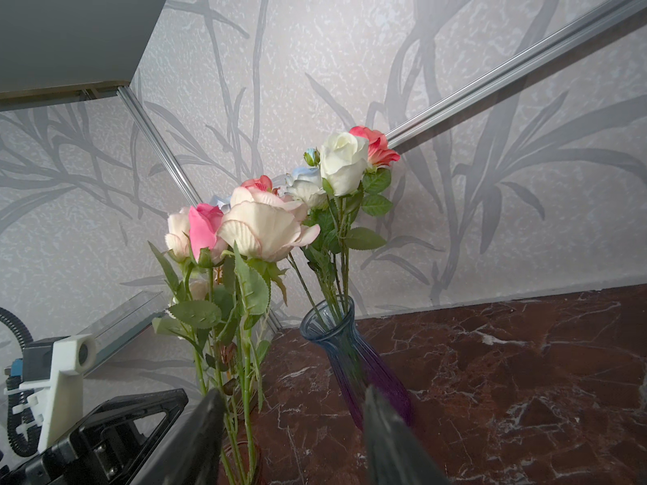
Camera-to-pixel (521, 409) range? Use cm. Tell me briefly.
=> Looks like 42.7 cm.
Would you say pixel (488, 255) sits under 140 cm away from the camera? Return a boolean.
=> true
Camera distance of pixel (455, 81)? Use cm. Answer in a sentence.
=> It's about 51.7 cm away.
